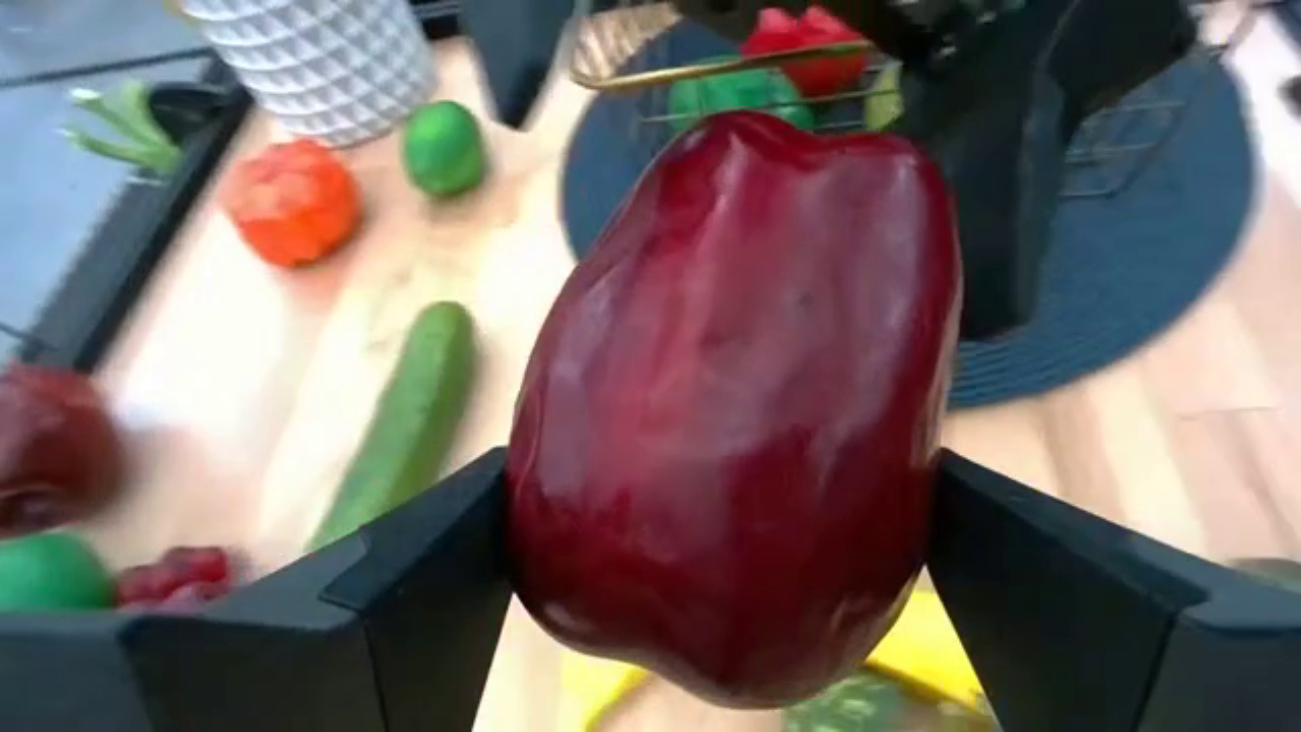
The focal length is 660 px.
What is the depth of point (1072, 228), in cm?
33.0
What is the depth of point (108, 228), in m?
0.46
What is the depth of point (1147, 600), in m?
0.06
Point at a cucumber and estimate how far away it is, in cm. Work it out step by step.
Position in the image: (395, 466)
Opposite edges: (371, 421), (443, 454)
Span in the image = √((443 - 371)² + (454 - 421)²) = 79 px
Actual span ≈ 3.6 cm
Depth = focal length · actual span / span in the image = 660 · 3.6 / 79 = 30.1 cm
